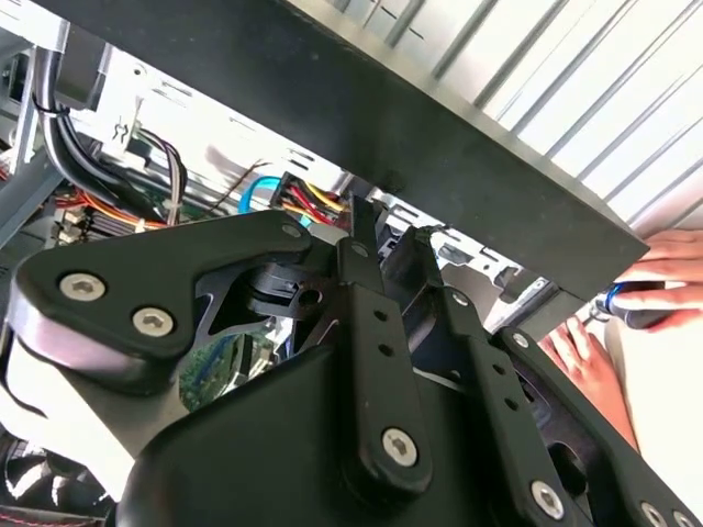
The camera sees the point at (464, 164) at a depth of 0.153 metres.
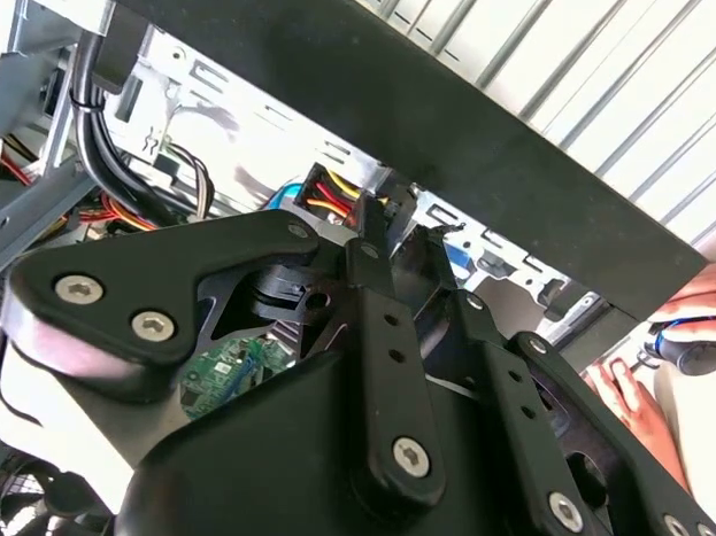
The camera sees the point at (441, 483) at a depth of 0.063 metres.
